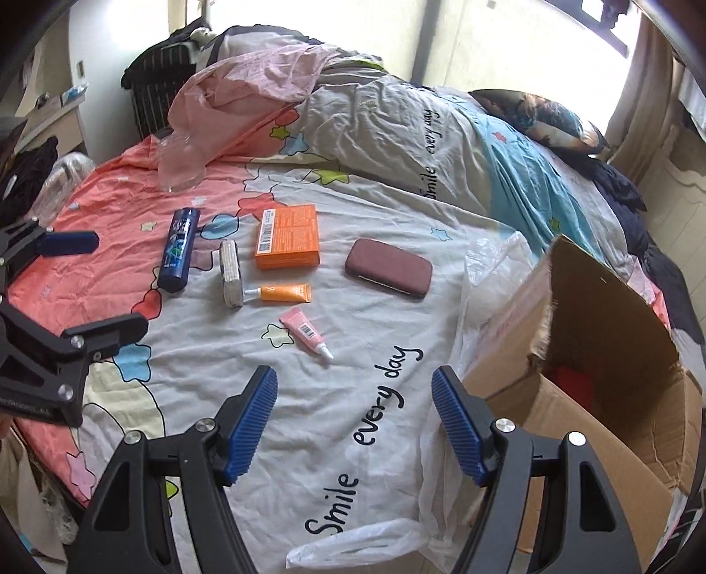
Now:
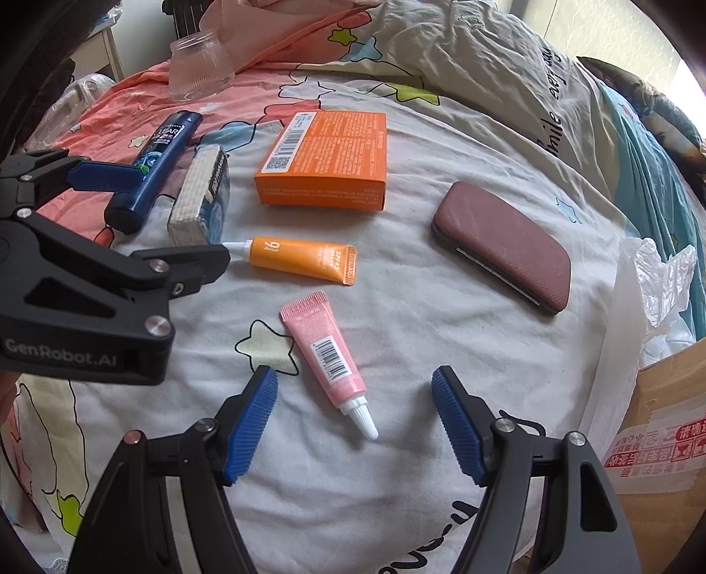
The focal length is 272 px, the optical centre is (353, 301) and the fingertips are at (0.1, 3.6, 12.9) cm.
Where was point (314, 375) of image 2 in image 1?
[301, 340]
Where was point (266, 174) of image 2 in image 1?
[260, 254]
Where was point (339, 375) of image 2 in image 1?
[312, 336]
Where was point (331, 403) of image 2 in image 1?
[310, 350]
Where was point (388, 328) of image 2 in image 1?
[330, 316]
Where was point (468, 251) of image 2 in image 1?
[365, 276]
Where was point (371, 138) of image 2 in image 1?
[308, 225]
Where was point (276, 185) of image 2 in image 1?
[265, 259]
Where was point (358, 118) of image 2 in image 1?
[300, 211]
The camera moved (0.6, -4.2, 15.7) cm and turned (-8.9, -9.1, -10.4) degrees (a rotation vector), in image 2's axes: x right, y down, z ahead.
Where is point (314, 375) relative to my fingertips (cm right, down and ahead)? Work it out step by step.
In image 1: (301, 340)
Lens distortion: small
With the camera's turn undone = (301, 340) rotated by (8.9, 9.1, 10.4) degrees = (343, 291)
Parallax in y = 291 − 375 = -84 px
Pixels from centre = 291 − 301 = -10 px
Depth = (focal length × move down − pixels from centre × move ahead) / parallax = (272 × (-4.2) − (-10) × 15.7) / (-84) = (-1142.4 − (-157)) / (-84) = -985.4 / (-84) = 11.7 cm
Right of the camera = (x − centre x) × depth / focal length = (314 − 353) × 11.7 / 272 = -1.7 cm
Down from the camera = (y − centre y) × depth / focal length = (375 − 301) × 11.7 / 272 = 3.2 cm
From the fingertips = (right, down, depth) − fingertips = (-1.7, 3.2, 11.7) − (0.1, 3.6, 12.9) = (-1.8, -0.4, -1.2) cm
Is that point where the fingertips would close? yes
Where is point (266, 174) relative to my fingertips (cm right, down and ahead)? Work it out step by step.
In image 1: (260, 254)
Lens distortion: large, but it mostly cancels out here
With the camera's turn undone = (260, 254) rotated by (8.9, 9.1, 10.4) degrees = (317, 199)
Parallax in x = 317 − 266 = 51 px
Pixels from centre = 317 − 353 = -36 px
Depth = (focal length × move right − pixels from centre × move ahead) / parallax = (272 × 0.6 − (-36) × 15.7) / 51 = (163.2 − (-565.2)) / 51 = 728.4 / 51 = 14.3 cm
Right of the camera ≈ -5.2 cm
Down from the camera ≈ -7.6 cm
From the fingertips = (right, down, depth) − fingertips = (-5.2, -7.6, 14.3) − (0.1, 3.6, 12.9) = (-5.3, -11.2, 1.4) cm
Is that point where the fingertips would close? no
